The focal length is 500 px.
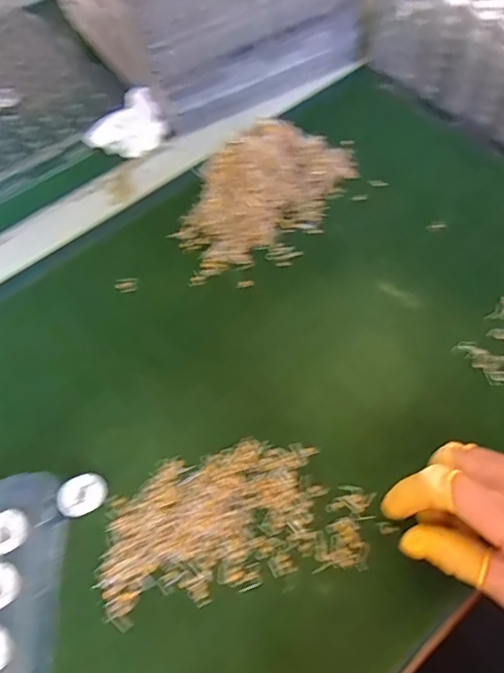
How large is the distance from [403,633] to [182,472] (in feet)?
0.518

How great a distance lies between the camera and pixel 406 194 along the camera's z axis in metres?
0.453

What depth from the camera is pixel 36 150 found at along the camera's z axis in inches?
20.20

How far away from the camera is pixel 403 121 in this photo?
1.581 feet

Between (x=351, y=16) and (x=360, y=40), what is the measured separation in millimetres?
24

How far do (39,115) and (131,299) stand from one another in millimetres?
289

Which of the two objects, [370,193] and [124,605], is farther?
[370,193]

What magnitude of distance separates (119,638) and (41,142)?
0.467 m

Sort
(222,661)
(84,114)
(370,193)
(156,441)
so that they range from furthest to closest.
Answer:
(84,114) > (370,193) > (156,441) > (222,661)

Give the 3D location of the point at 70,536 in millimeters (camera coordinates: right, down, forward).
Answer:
(-111, 122, 302)

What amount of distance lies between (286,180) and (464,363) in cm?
20.7

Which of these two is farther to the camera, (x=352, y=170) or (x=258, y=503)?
(x=352, y=170)

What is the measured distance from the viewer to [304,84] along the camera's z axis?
1.682 feet

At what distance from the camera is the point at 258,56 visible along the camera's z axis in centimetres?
48.5

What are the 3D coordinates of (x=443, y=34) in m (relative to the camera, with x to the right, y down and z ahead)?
(0.171, -0.270, 0.444)

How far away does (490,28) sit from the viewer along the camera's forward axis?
16.16 inches

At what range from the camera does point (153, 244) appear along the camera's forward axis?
1.389 ft

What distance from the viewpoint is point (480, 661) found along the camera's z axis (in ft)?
1.177

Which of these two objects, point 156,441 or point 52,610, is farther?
point 156,441

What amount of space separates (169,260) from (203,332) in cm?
7.9

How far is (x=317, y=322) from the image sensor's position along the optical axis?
1.241ft

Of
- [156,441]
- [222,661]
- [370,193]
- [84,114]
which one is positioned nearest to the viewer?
[222,661]

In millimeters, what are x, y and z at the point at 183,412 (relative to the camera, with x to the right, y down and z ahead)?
(-48, 53, 349)
